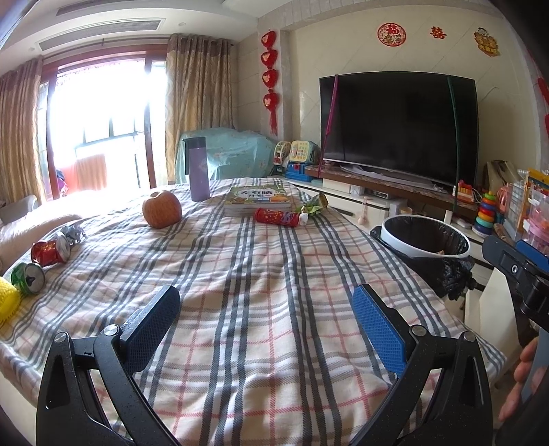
* **farther object (the surface at (364, 371) | the surface at (237, 406)):** the surface at (364, 371)
* **the surface at (237, 406) / the surface at (197, 259) distance:** 238 millimetres
* **estimated depth of the surface at (132, 197):** 706 millimetres
* **depth reading for the surface at (214, 47):** 2050 millimetres
* **farther item, the surface at (358, 61) vs the surface at (197, 259):** the surface at (358, 61)
* **Euclidean distance the surface at (358, 61) to the surface at (364, 371):** 1958 millimetres
